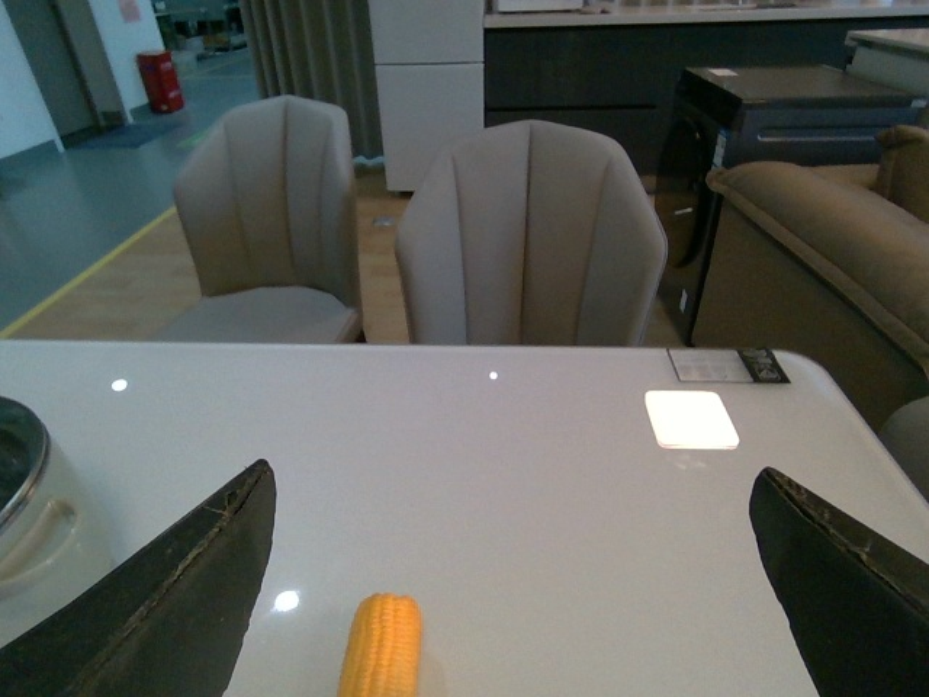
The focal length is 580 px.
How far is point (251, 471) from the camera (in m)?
0.094
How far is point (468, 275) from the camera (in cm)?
103.0
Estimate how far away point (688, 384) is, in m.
0.718
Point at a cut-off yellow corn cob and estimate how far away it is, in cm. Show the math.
Pixel: (382, 645)
Endpoints: (347, 643), (422, 651)
Apparent size = √((422 - 347)² + (651 - 643)²) = 75 px
Physical size ≈ 4.9 cm
Depth = focal length × physical size / apparent size = 580 × 4.9 / 75 = 37.9 cm
